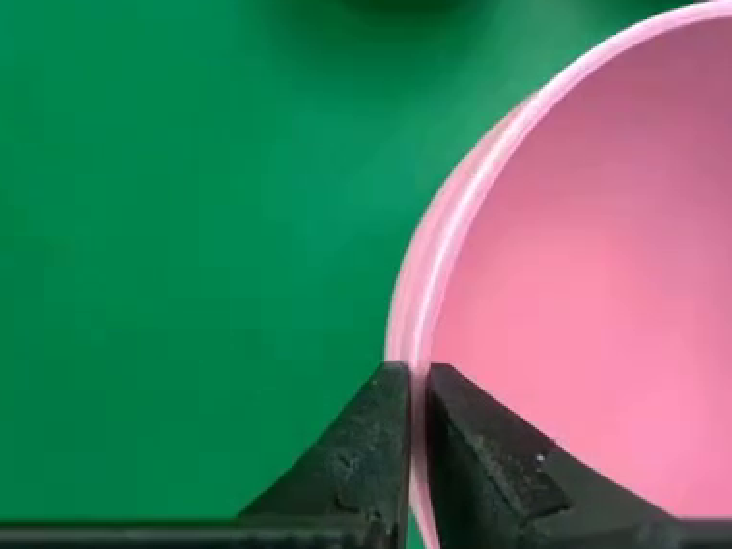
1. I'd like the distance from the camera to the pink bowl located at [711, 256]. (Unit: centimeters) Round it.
17
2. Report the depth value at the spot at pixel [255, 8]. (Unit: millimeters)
279
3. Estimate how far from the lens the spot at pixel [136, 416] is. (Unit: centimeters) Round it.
27
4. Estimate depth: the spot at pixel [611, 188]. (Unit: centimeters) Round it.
16
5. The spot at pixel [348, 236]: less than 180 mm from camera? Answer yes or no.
No.
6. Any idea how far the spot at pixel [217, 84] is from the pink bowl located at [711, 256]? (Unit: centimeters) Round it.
21
